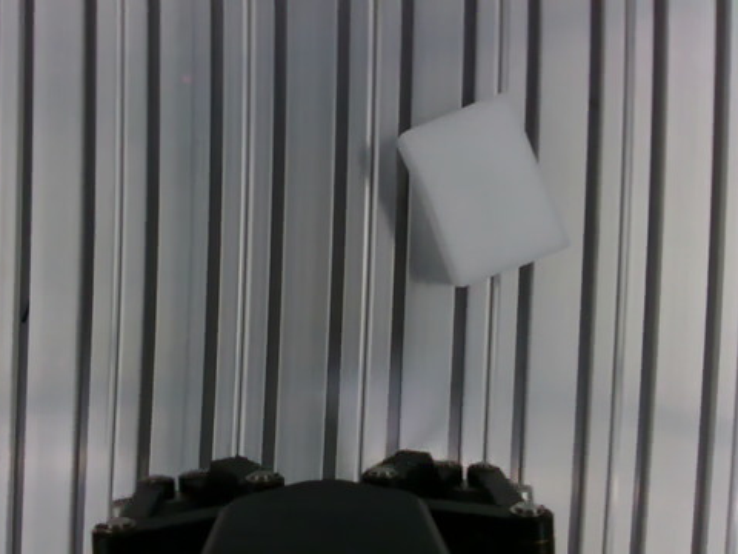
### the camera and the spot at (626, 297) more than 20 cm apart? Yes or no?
yes

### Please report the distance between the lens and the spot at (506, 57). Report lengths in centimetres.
45.2 cm

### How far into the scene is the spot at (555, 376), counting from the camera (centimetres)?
45.7 cm

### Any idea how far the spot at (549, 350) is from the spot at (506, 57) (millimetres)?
189 mm

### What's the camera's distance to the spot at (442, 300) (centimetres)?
45.3 cm

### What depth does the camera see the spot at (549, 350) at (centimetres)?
45.7 cm

